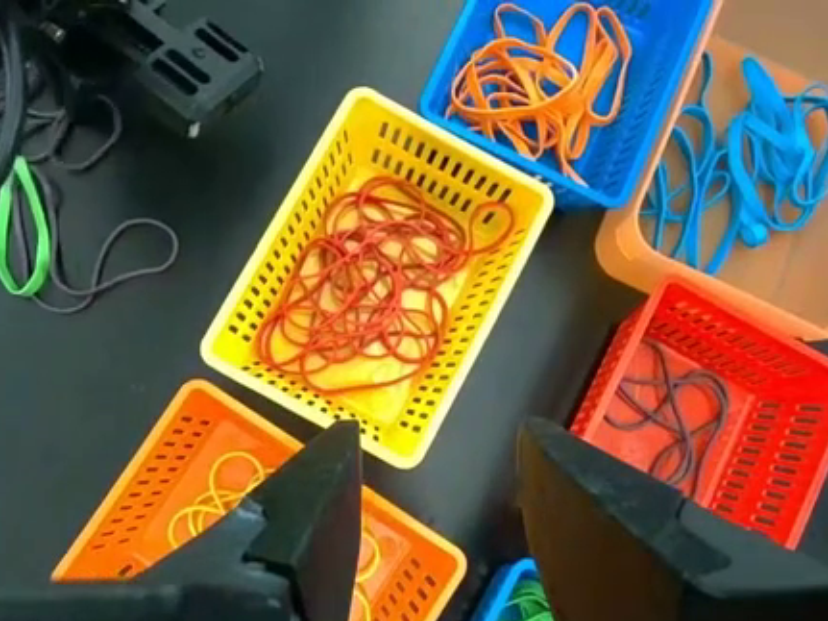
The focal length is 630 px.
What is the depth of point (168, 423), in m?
0.280
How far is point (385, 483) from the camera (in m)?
0.339
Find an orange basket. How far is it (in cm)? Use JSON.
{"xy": [210, 429], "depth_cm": 32.4}
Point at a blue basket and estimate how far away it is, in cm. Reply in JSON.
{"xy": [667, 50], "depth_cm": 33.3}
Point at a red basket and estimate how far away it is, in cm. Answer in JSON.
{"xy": [794, 393], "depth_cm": 32.9}
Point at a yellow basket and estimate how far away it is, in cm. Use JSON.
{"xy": [381, 141], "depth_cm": 32.7}
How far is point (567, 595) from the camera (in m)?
0.084
